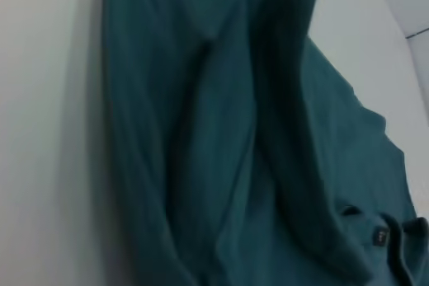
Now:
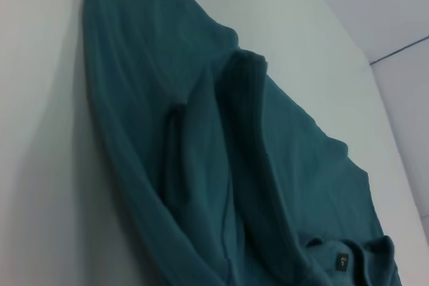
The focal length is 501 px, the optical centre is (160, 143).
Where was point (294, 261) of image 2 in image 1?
[326, 229]
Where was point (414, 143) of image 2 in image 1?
out of view
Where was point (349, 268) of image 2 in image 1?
[386, 245]
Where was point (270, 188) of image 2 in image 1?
[307, 141]
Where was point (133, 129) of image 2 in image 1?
[151, 58]
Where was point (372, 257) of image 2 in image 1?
[406, 238]
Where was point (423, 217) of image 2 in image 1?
out of view
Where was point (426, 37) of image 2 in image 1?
out of view
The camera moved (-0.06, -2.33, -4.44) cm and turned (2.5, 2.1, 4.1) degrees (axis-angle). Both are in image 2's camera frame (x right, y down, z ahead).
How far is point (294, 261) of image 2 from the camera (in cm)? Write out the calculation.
Same point in image 1: (326, 229)
Lens distortion: small
Without the rotation = (326, 229) rotated by (-2.5, -2.1, -4.1) degrees = (314, 239)
Disparity in y = 239 − 261 = -22 px
Pixels from centre = 239 − 143 = 96 px
Depth = (focal length × move down − pixels from centre × move ahead) / disparity = (501 × (-2.33) − 96 × (-4.44)) / (-22) = (-1167.33 − (-426.24)) / (-22) = -741.09 / (-22) = 33.7 cm
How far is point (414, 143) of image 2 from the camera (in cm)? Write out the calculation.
Same point in image 1: out of view, so can't triangulate
Depth by eye ≈ 102.3 cm
